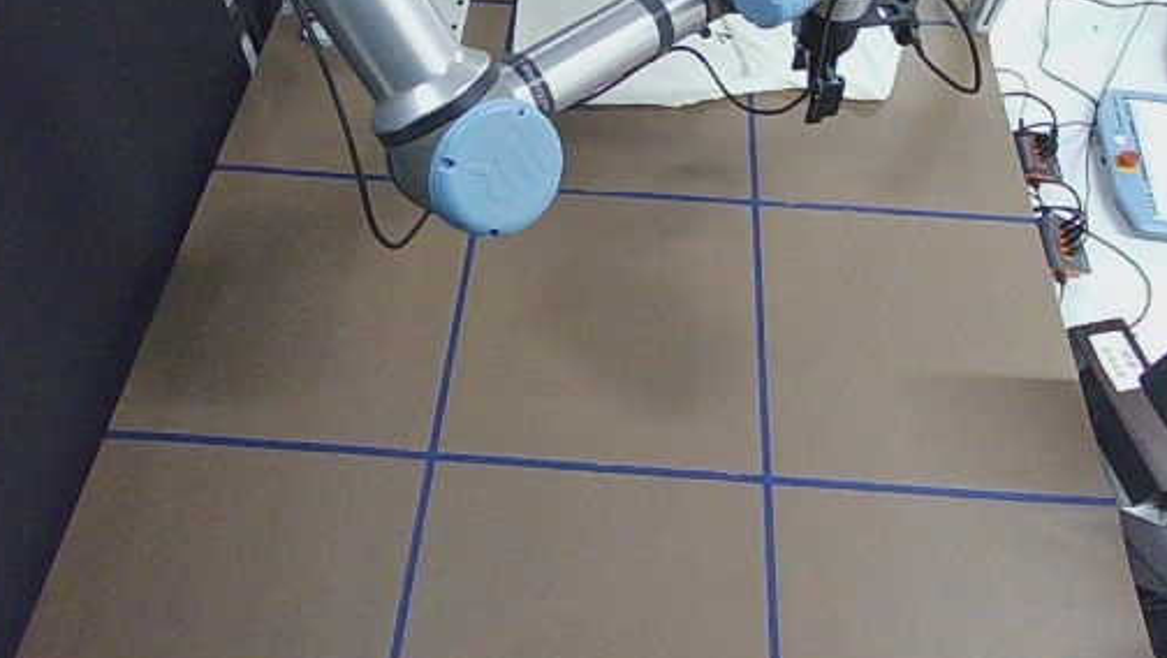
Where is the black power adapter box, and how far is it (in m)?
(1142, 457), 1.067 m
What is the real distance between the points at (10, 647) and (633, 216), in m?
0.877
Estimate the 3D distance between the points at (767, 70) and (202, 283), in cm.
89.4
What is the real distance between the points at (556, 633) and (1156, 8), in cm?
155.7
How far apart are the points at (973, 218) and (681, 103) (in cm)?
45.9
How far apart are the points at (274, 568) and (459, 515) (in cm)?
20.8
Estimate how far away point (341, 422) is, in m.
1.044
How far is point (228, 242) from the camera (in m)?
1.189
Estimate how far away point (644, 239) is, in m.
1.192
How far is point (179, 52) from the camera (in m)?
1.225
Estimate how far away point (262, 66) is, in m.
1.383
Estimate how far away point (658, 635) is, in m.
0.908
